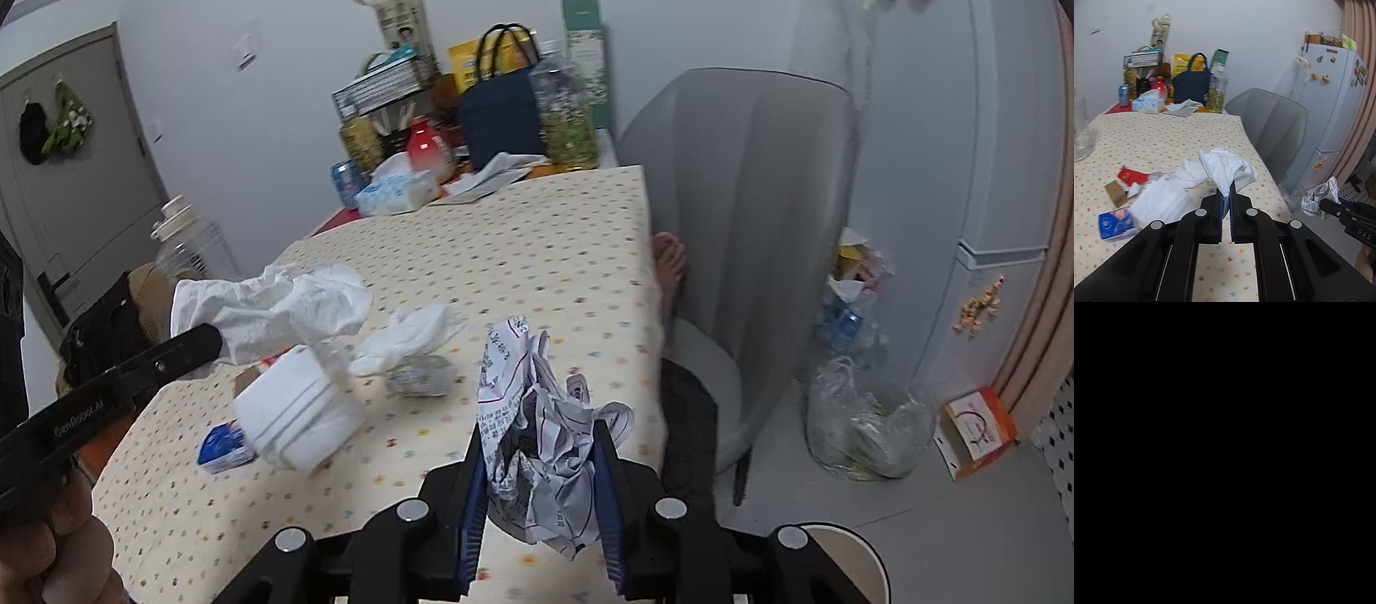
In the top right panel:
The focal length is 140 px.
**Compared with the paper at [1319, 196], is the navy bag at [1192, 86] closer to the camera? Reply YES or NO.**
NO

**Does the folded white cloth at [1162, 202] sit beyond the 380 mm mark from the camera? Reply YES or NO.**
NO

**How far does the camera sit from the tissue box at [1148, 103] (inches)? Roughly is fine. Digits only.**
21

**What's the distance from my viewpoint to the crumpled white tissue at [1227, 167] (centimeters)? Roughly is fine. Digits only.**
12

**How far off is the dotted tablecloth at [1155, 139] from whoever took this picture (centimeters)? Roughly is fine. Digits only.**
41

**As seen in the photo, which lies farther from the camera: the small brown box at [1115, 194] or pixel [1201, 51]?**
pixel [1201, 51]

